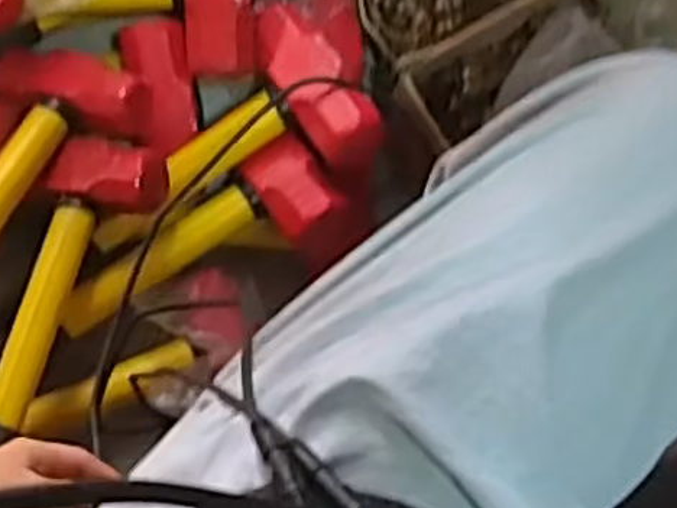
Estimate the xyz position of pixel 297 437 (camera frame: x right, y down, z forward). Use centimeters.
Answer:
(-1.8, 7.5, 41.6)

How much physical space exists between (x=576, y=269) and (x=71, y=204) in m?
0.427

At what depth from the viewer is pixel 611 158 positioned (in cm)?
45.2

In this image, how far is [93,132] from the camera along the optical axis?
29.50 inches

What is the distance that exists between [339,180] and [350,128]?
44mm

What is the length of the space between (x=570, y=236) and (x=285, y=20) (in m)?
0.415

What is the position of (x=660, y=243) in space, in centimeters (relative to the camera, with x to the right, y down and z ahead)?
(12.8, -0.3, 43.7)

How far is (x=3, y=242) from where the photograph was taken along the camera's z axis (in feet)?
2.513

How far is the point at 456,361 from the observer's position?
0.416m

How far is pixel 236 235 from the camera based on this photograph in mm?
806

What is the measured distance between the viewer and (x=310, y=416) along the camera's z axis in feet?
1.374

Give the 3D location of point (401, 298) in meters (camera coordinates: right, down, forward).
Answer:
(0.025, 0.019, 0.440)

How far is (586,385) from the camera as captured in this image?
17.18 inches

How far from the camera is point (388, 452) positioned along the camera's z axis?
1.356 feet

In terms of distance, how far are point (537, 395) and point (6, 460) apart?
1.015 ft

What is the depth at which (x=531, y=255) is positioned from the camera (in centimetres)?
43.7
